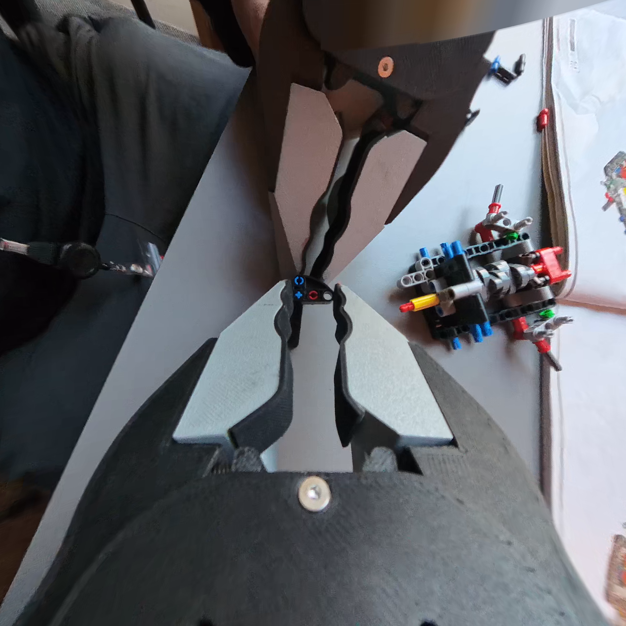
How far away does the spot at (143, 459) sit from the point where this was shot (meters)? 0.059
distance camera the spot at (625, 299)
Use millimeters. 180
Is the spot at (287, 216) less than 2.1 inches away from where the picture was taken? no
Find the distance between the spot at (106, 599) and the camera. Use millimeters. 38
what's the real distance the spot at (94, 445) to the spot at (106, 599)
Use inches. 6.0
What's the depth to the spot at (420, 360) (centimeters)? 8.6
